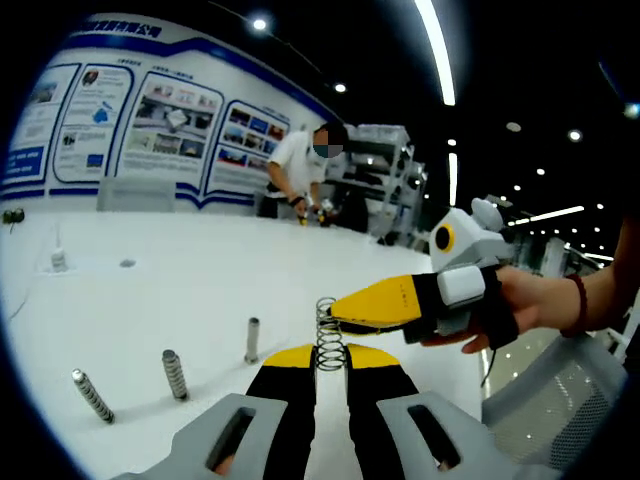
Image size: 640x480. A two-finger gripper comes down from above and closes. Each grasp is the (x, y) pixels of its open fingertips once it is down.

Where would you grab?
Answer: [[157, 381], [196, 375]]

